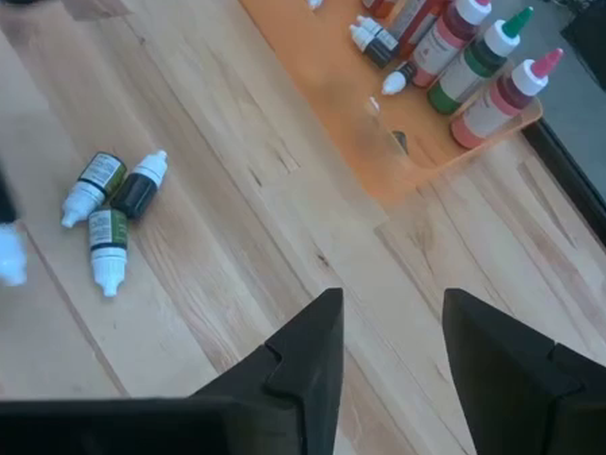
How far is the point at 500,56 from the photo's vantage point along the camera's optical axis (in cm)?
35.4

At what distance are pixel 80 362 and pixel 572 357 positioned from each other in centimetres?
24.7

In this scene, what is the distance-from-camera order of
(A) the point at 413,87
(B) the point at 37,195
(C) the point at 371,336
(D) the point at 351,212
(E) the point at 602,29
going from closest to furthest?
(B) the point at 37,195 → (C) the point at 371,336 → (D) the point at 351,212 → (A) the point at 413,87 → (E) the point at 602,29

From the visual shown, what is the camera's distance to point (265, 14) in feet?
1.206

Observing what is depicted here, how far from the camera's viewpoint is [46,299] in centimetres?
25.2

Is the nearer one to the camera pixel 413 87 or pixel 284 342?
pixel 284 342

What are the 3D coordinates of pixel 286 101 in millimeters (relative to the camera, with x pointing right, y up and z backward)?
(-12, 103, -363)

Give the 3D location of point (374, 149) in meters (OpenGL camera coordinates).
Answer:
(0.053, 0.058, -0.320)

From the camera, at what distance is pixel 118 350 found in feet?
0.833

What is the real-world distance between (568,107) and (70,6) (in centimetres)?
234.6

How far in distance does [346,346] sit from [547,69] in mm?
270

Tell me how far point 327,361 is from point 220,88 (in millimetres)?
307

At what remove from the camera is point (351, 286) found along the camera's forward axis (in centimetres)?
31.8

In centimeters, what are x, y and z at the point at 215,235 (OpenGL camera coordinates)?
(-5.7, -0.5, -29.8)

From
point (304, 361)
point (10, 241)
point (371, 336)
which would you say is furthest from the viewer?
point (371, 336)

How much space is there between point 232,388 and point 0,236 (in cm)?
18.7

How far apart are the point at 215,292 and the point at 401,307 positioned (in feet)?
0.449

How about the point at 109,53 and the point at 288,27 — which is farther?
the point at 288,27

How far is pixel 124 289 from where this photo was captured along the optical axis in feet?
0.876

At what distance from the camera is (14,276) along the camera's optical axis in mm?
206

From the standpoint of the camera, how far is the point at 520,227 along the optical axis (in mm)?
405

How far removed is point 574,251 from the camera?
1.376ft
